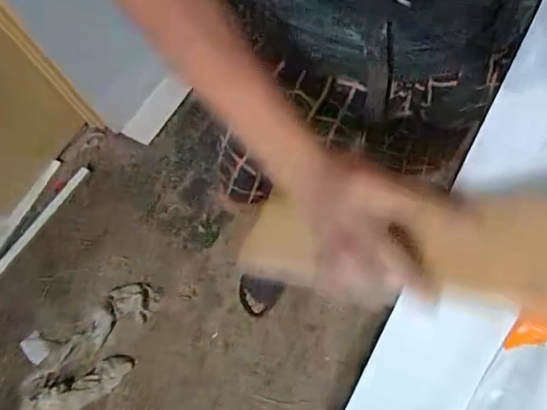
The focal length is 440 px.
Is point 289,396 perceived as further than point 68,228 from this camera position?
No

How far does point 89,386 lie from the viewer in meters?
1.17

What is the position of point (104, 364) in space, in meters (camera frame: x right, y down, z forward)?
(-0.432, 0.414, 1.171)

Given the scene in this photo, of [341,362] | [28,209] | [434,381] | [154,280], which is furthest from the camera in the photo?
[28,209]

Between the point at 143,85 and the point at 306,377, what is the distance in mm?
1148

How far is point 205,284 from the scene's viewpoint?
1288 millimetres

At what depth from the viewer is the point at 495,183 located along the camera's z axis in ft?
1.17

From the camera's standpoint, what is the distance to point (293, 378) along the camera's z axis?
113.7cm

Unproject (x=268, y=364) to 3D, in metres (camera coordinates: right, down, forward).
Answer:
(-0.012, 0.423, 1.160)

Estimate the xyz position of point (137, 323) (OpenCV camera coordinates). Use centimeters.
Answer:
(-36.2, 32.3, 122.5)

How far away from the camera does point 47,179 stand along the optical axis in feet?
4.76

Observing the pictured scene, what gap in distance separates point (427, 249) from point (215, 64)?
0.739 feet

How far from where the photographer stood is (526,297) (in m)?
0.29

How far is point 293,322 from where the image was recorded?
1.20 meters

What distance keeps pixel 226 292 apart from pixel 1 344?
0.63 meters

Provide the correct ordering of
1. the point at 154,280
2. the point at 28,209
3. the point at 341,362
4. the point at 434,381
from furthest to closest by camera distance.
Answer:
the point at 28,209 → the point at 154,280 → the point at 341,362 → the point at 434,381

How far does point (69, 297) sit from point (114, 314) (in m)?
0.25

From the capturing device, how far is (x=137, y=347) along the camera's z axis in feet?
3.95

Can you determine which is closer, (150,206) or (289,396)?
(289,396)

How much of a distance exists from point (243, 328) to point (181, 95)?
31.31 inches

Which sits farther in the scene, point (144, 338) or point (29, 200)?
point (29, 200)

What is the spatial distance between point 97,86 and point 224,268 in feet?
2.30

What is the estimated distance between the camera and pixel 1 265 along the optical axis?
133.8 cm
